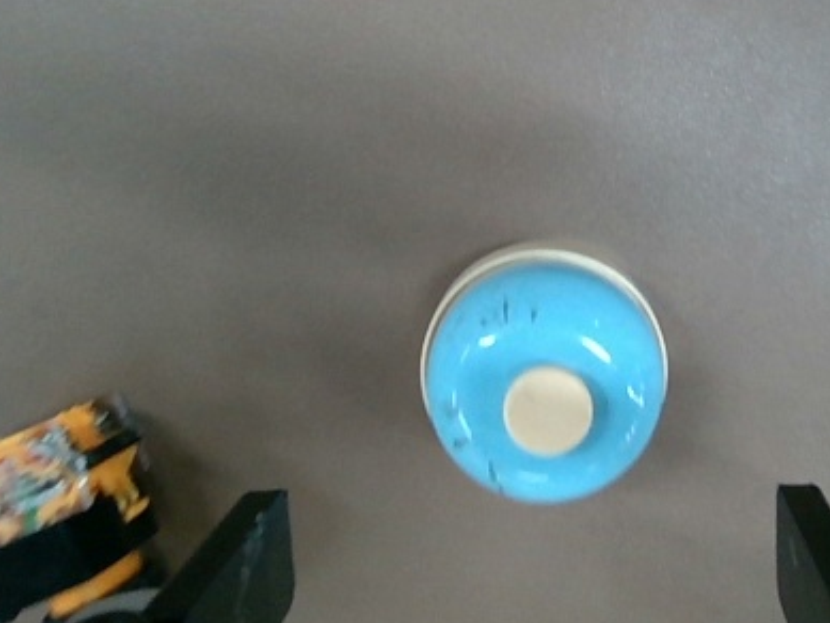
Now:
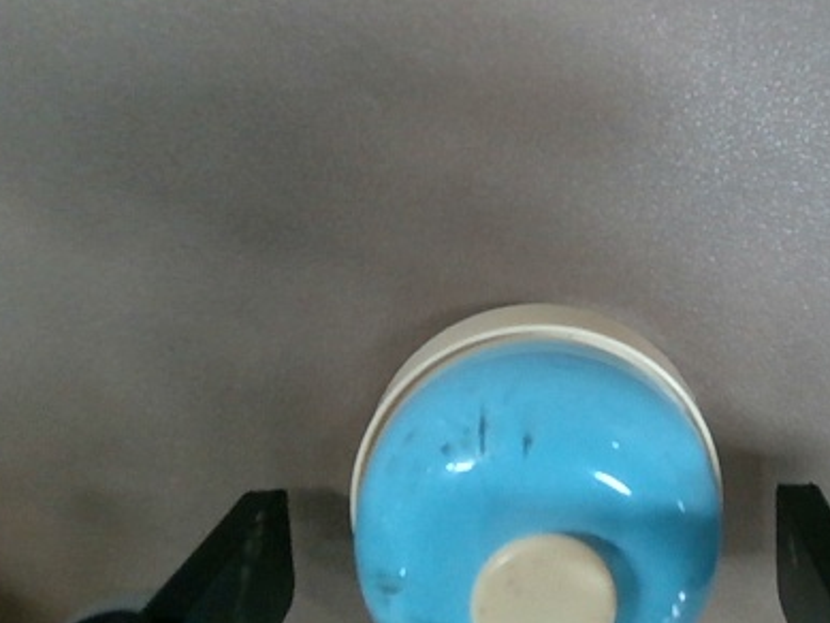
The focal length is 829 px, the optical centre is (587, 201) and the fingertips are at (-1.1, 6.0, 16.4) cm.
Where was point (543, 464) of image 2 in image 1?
[544, 327]
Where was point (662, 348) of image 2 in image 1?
[623, 267]
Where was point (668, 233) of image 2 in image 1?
[624, 189]
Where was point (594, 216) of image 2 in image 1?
[571, 181]
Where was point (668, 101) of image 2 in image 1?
[619, 100]
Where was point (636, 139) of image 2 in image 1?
[598, 127]
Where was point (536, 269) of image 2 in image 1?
[535, 217]
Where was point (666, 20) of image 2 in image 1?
[613, 47]
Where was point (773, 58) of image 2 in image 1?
[687, 68]
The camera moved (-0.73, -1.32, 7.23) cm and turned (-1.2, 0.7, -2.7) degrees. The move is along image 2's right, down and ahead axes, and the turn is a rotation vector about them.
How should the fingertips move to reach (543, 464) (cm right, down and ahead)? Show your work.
Match in image 1: (544, 327)
Lens distortion: small
Without the rotation = (544, 327) rotated by (1.2, -0.7, 2.7) degrees = (529, 307)
Shift in y = 307 - 464 = -157 px
Pixels from centre = 307 - 201 = 106 px
Depth = (focal length × move down - pixels from centre × move ahead) / shift = (829 × (-1.32) - 106 × 7.23) / (-157) = (-1094.28 - 766.38) / (-157) = -1860.66 / (-157) = 11.9 cm
Right of the camera = (x - centre x) × depth / focal length = (543 - 587) × 11.9 / 829 = -0.6 cm
Down from the camera = (y - centre y) × depth / focal length = (464 - 201) × 11.9 / 829 = 3.8 cm
Offset = (right, down, depth) - fingertips = (-0.6, 3.8, 11.9) - (-1.1, 6.0, 16.4) = (0.5, -2.2, -4.5) cm
If I closed now, would that point be between the fingertips? no
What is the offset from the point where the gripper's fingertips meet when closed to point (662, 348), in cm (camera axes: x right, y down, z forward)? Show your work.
Match in image 1: (623, 267)
Lens distortion: small
Without the rotation = (623, 267) rotated by (1.2, -0.7, 2.7) degrees = (610, 251)
Shift in y = 251 - 348 = -97 px
Pixels from centre = 251 - 201 = 50 px
Depth = (focal length × move down - pixels from centre × move ahead) / shift = (829 × (-1.32) - 50 × 7.23) / (-97) = (-1094.28 - 361.5) / (-97) = -1455.78 / (-97) = 15.0 cm
Right of the camera = (x - centre x) × depth / focal length = (662 - 587) × 15.0 / 829 = 1.4 cm
Down from the camera = (y - centre y) × depth / focal length = (348 - 201) × 15.0 / 829 = 2.7 cm
Offset = (right, down, depth) - fingertips = (1.4, 2.7, 15.0) - (-1.1, 6.0, 16.4) = (2.5, -3.3, -1.4) cm
If I closed now, would that point be between the fingertips? no
